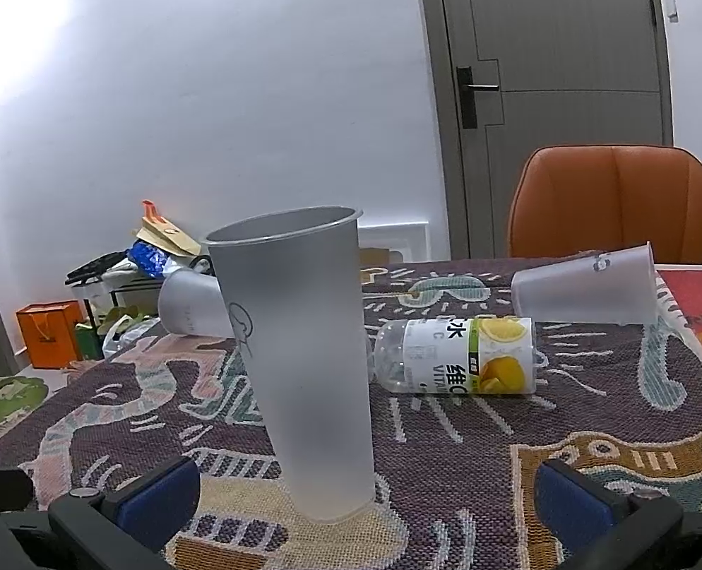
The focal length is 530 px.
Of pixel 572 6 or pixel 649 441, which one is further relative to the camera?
pixel 572 6

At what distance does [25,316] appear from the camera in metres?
2.475

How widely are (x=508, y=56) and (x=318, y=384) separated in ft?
5.909

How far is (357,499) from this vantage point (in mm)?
313

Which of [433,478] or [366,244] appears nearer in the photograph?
[433,478]

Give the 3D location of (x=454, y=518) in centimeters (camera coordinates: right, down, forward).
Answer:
(6.2, 14.0, 29.1)

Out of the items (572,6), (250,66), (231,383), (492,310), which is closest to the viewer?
(231,383)

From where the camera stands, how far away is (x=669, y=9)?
1.426 metres

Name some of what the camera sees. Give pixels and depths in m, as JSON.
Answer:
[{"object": "orange chair", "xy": [623, 201], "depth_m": 0.936}]

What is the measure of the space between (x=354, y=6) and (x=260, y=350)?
186.7 centimetres

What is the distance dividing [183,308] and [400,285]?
0.918 ft

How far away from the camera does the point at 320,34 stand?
184.7 centimetres

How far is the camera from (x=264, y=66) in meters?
1.930

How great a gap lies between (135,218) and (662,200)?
6.914ft

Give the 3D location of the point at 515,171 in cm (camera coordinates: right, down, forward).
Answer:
(60.2, -42.7, 185.8)

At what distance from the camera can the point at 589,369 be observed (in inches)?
16.90

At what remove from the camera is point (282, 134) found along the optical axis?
200.9 centimetres

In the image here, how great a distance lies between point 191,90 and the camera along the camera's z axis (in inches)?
79.51
